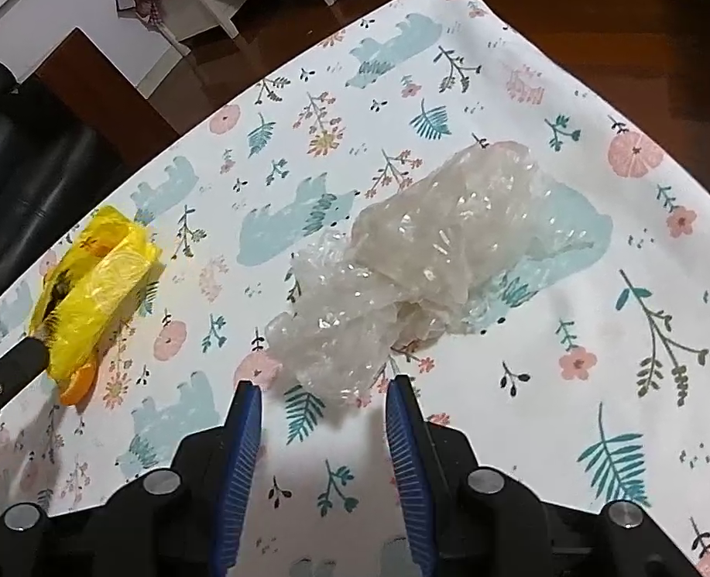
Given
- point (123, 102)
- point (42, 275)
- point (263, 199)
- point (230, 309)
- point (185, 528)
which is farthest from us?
point (123, 102)

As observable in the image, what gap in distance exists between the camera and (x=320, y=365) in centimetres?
13.6

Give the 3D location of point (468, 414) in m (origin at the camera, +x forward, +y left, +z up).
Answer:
(0.138, -0.034, -0.038)

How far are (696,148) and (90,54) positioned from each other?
4.450 ft

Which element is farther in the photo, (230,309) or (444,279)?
(230,309)

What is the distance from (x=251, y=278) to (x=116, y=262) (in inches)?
2.87

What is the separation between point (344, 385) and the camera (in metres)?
0.137

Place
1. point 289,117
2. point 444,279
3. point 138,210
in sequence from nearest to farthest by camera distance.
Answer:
1. point 444,279
2. point 289,117
3. point 138,210

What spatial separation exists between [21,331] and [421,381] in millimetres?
318

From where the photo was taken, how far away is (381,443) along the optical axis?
14.6cm

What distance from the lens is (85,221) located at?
309 millimetres

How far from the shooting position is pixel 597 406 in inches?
4.71

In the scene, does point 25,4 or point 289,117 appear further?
point 25,4

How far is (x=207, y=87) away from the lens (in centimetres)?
161.3

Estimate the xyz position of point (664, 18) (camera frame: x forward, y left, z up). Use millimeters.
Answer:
(759, -695, 577)

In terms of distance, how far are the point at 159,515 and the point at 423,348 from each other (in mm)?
105

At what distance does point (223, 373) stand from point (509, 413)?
0.116m

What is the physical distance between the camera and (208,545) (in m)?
0.067

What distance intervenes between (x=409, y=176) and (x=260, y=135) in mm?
113

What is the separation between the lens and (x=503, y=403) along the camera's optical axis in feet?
0.440

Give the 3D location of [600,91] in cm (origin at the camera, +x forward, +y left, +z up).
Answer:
(77.2, -47.6, 36.9)

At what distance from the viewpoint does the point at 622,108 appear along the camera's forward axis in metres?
0.730
